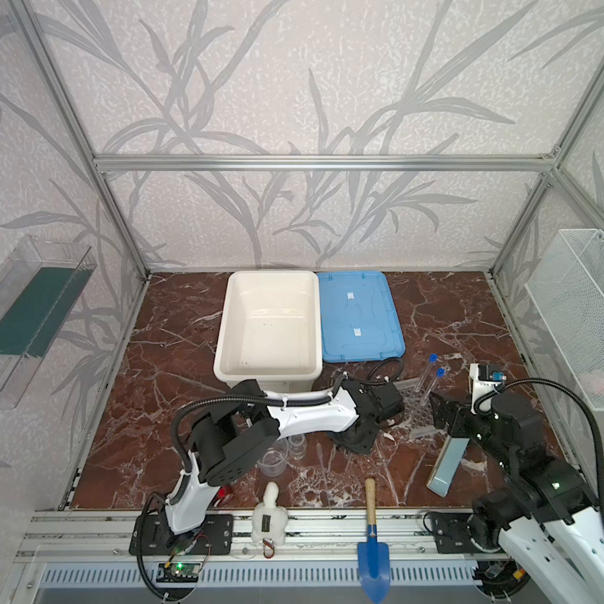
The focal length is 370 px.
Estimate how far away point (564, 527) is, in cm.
49.1
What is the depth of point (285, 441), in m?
0.79
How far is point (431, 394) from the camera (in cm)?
75.9
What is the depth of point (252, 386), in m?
0.52
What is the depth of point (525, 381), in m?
0.63
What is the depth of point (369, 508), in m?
0.77
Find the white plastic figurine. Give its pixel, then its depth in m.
(269, 520), 0.737 m
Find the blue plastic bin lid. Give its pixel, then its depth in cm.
(368, 328), 108.0 cm
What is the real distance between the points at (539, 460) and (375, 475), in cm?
36.1
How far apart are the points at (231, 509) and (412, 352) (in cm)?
60.5
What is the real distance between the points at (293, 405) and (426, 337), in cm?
65.7
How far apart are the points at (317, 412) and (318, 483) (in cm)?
35.0
